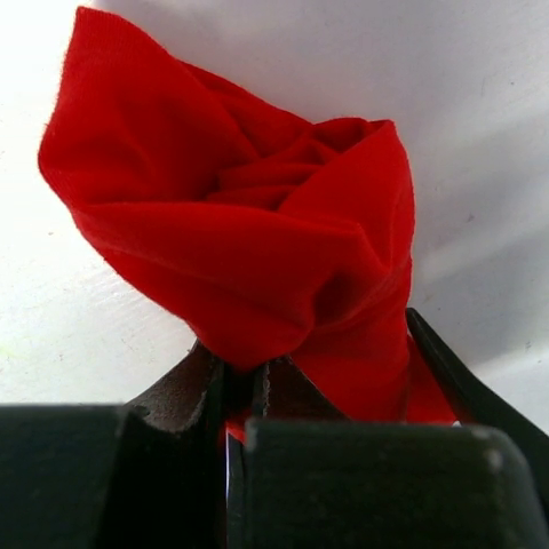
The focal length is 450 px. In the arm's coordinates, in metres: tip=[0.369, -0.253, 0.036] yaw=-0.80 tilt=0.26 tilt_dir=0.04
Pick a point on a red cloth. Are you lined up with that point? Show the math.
Red cloth: at (261, 222)
Where the gripper would land: (241, 279)
Offset right in the picture ≈ 0.001 m
Offset up in the picture ≈ 0.057 m
Picture right, in the arm's axes = (cos(yaw), sin(yaw)) = (cos(-0.80), sin(-0.80)) = (0.697, -0.717)
Picture up, in the arm's axes = (-sin(yaw), cos(yaw)) = (0.717, 0.697)
Move = offset right * picture right + offset up * picture up = 0.001 * (0.697, -0.717) + 0.057 * (0.717, 0.697) = (0.042, 0.039) m
Target = tip + move = (0.369, -0.253) + (0.042, 0.039) = (0.411, -0.214) m
Length of the move = sqrt(0.042^2 + 0.039^2) = 0.057 m
Lined up (within 0.02 m)? 0.057 >= 0.02, so no
